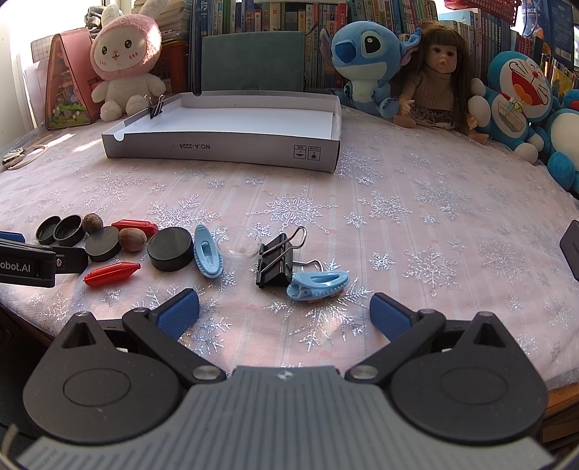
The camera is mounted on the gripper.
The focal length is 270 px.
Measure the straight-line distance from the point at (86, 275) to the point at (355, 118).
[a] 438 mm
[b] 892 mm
a
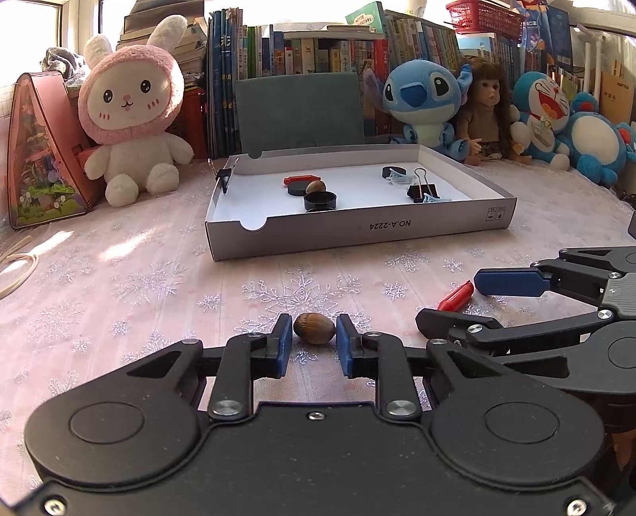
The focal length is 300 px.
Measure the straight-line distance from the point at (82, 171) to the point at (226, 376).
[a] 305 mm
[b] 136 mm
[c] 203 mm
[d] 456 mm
d
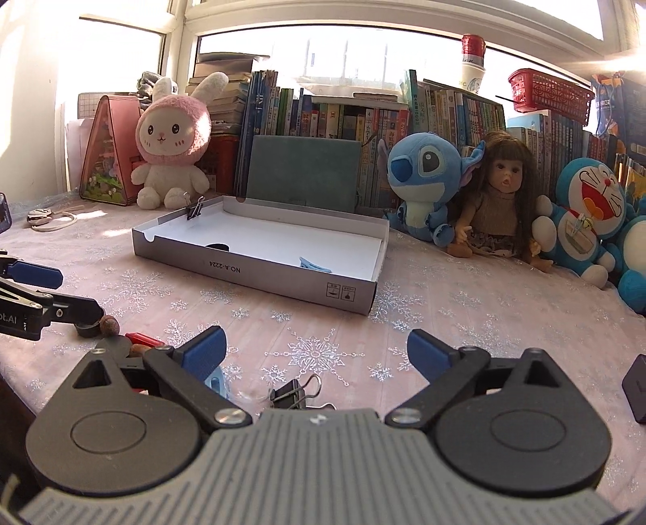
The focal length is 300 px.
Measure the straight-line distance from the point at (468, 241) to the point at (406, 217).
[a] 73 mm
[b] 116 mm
b
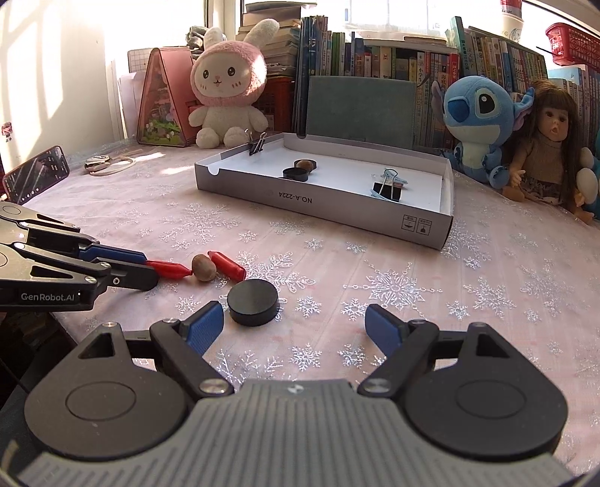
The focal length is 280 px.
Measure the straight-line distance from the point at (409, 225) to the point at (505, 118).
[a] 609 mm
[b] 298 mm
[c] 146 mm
b
